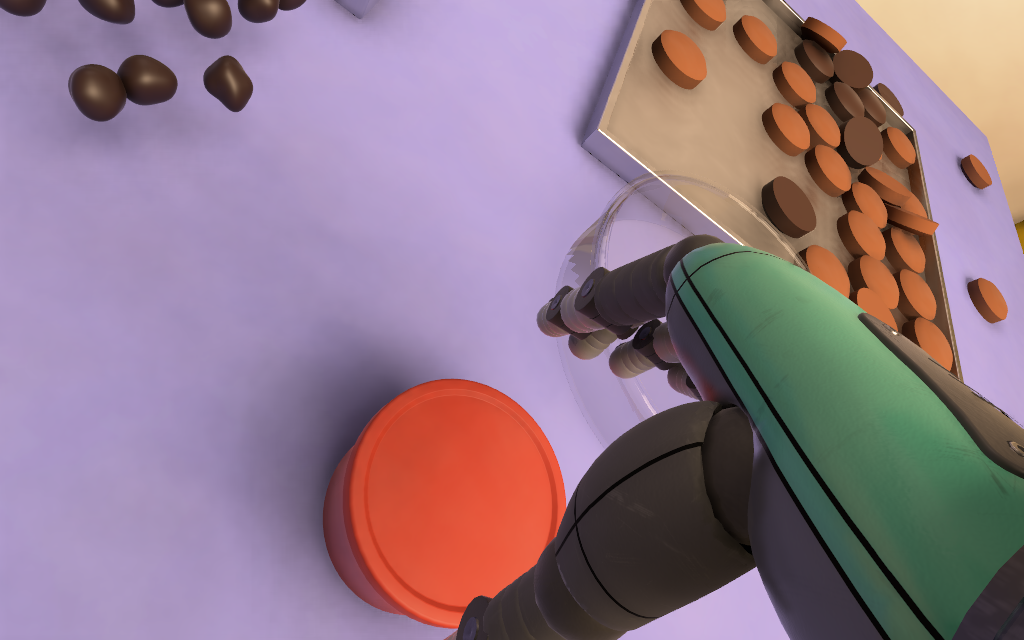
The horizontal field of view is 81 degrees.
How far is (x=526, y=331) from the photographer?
354 millimetres

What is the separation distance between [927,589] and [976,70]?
5.349 feet

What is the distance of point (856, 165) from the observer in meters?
0.705

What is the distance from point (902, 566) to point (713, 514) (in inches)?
1.13

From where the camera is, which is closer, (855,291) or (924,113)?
(855,291)

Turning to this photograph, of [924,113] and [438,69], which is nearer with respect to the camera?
[438,69]

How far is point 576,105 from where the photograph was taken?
47.7 cm

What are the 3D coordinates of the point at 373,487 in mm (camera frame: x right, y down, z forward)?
(-50, 61, 215)

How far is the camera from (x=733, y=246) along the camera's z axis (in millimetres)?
128

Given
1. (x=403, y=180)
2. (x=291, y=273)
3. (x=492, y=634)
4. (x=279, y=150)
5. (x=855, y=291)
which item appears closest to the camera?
(x=492, y=634)

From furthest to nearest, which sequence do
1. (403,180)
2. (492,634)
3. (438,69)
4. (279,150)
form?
(438,69)
(403,180)
(279,150)
(492,634)

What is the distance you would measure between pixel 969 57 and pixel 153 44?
1.545m

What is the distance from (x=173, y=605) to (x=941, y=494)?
24.1 cm

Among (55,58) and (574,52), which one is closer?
(55,58)

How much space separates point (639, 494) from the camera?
0.098 metres

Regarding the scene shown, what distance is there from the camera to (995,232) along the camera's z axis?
0.946 metres

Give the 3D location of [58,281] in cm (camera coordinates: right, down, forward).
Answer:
(-18.1, -1.5, 23.7)

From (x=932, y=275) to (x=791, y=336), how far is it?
29.40 inches

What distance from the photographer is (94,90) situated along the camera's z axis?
21.7cm

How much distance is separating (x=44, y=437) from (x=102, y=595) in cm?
6.0

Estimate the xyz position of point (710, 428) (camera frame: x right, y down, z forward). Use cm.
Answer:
(3.2, 1.8, 9.7)

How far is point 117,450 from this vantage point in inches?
8.86

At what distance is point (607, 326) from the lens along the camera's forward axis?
0.184 m
